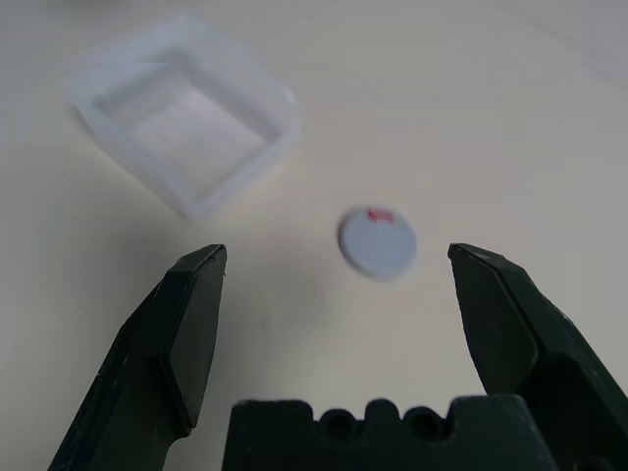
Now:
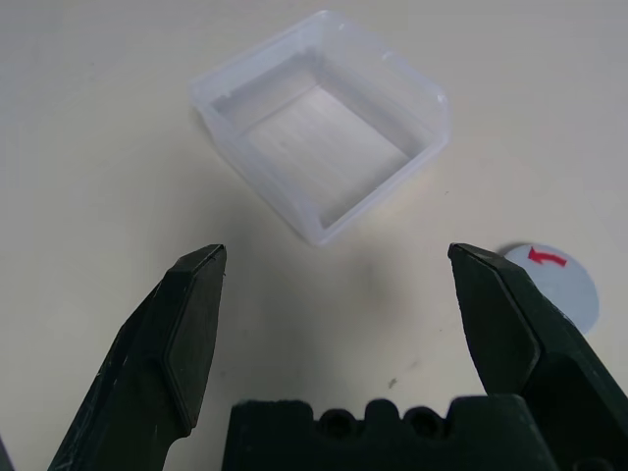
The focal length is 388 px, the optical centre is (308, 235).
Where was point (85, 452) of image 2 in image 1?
on the gripper
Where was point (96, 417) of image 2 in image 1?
on the gripper
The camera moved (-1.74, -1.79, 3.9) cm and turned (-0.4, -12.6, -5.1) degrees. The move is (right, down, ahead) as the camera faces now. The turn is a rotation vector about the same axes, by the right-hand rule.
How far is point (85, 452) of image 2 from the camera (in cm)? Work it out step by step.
In image 1: it moves with the camera, so can't triangulate
Depth ≈ 6.2 cm
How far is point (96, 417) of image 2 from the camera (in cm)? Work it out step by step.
In image 1: it moves with the camera, so can't triangulate
Depth ≈ 6.7 cm
